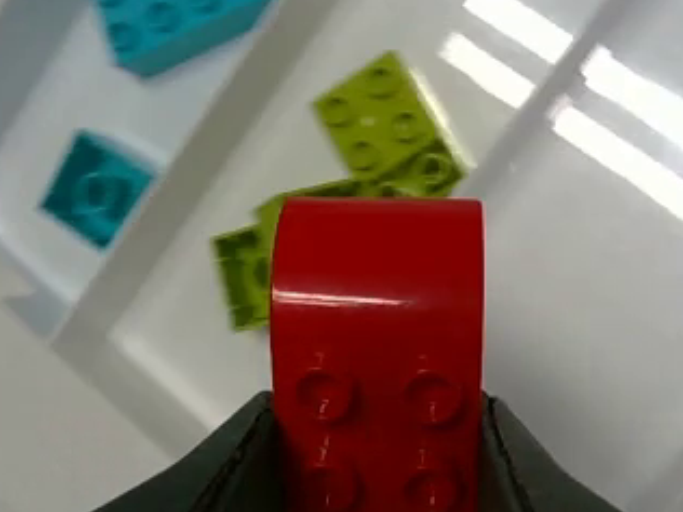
ok so the surface at [279, 16] and the surface at [57, 299], which one is further away from the camera in this shot -> The surface at [57, 299] is further away.
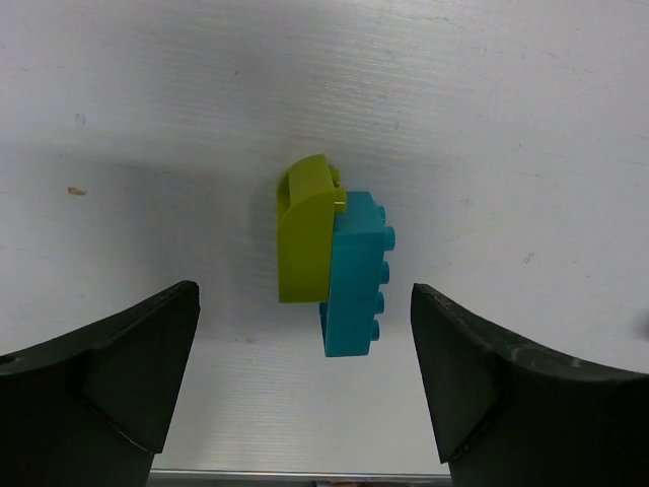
ok so the surface at [500, 285] and the surface at [626, 49], which one is further away from the camera in this shot -> The surface at [500, 285] is further away.
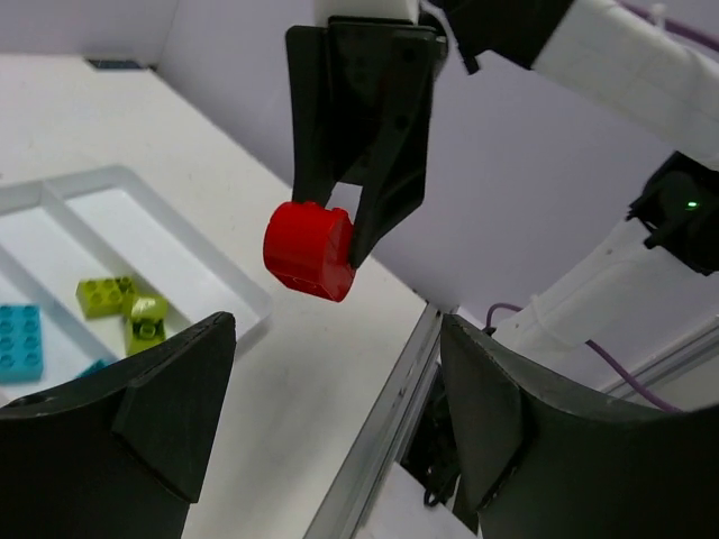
ok so the surface at [20, 386] and the surface at [143, 407], which one is further away from the camera in this shot -> The surface at [20, 386] is further away.
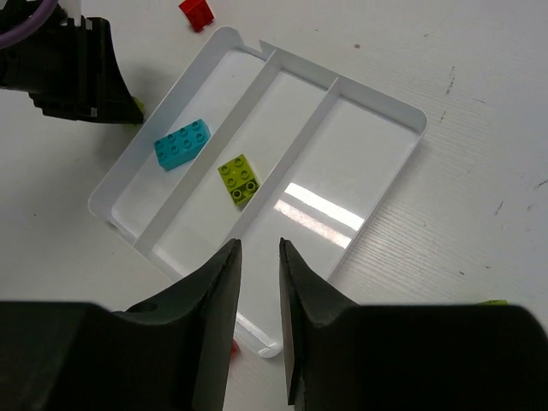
ok so the surface at [275, 257] and the surface at [193, 13], which one is further away from the camera in this shot -> The surface at [193, 13] is further away.
